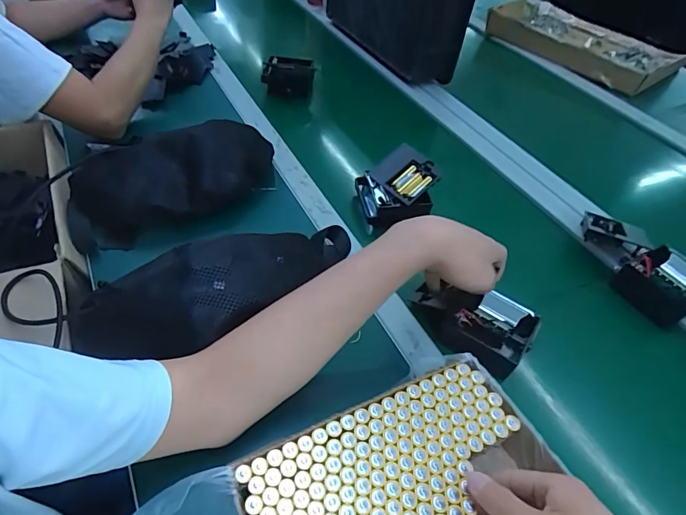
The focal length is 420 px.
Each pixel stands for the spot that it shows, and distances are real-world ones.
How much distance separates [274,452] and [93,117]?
62.0 cm

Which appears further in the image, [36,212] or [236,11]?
[236,11]

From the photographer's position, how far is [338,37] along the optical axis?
1.105 m

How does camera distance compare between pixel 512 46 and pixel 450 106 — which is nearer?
pixel 450 106

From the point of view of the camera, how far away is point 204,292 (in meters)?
0.411

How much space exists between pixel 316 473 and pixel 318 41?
118.1cm

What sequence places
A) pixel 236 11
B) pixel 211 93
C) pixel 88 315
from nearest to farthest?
1. pixel 88 315
2. pixel 211 93
3. pixel 236 11

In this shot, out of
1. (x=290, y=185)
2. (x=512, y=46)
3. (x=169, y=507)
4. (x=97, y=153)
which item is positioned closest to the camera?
(x=169, y=507)

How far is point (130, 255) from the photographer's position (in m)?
0.552

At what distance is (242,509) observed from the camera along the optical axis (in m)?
0.312

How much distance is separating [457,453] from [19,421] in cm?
32.4

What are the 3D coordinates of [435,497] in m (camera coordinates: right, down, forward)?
(0.073, 0.192, 0.335)

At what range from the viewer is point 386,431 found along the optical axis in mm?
367

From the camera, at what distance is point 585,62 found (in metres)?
1.053

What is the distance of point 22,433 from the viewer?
23.1 centimetres

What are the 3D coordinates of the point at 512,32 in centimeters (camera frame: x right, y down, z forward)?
(43.1, -57.7, 116.5)

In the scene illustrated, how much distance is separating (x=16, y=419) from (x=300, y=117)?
31.61 inches

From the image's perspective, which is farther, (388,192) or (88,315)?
(388,192)

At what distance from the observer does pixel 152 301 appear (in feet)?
1.340

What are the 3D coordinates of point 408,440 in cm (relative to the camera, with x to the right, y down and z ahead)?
(5.6, 15.9, 36.4)

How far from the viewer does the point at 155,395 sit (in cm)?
30.1

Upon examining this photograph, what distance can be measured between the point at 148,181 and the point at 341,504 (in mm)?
466

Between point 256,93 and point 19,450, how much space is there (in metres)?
0.800
